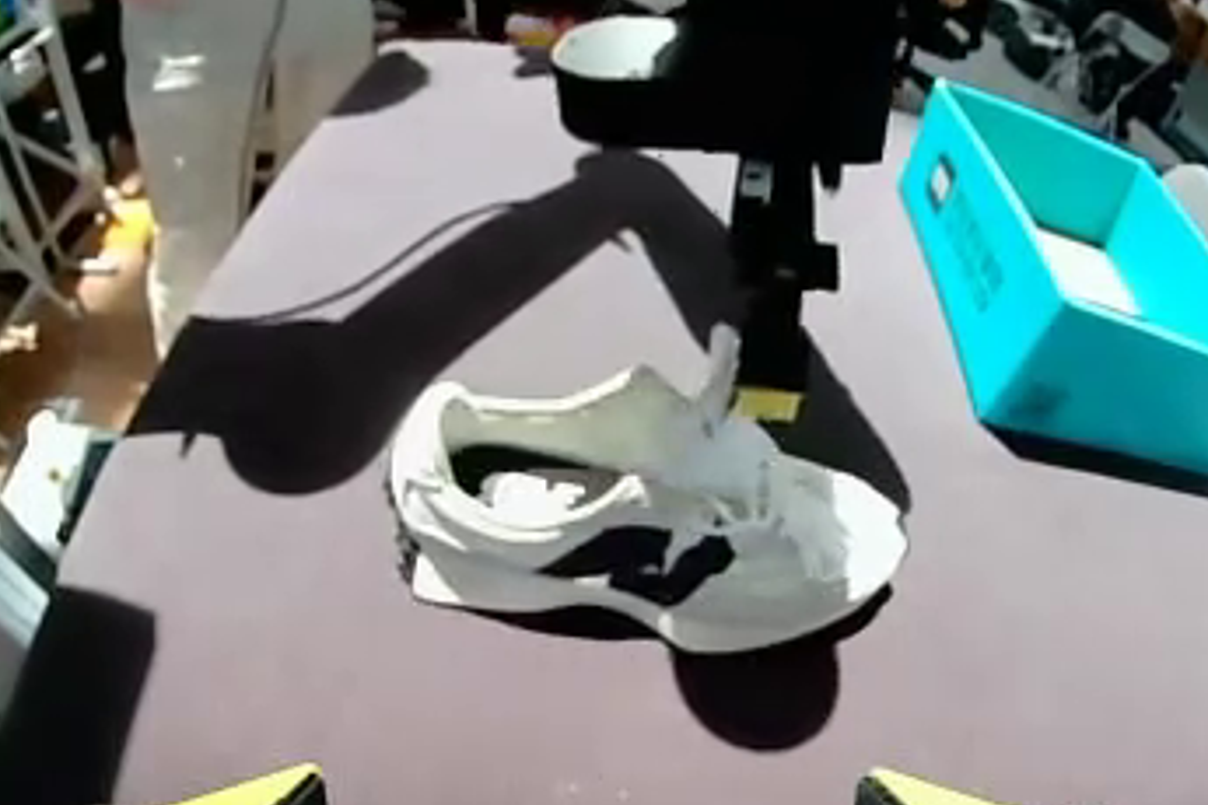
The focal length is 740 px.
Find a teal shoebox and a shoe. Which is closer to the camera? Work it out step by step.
Teal shoebox: at (1101, 327), depth: about 42.7 cm
Shoe: at (635, 502), depth: about 34.3 cm
Compare the depths: 34.3 < 42.7
Closer to the camera: shoe
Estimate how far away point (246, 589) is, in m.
0.403
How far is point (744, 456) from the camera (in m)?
0.349
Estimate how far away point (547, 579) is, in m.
0.391
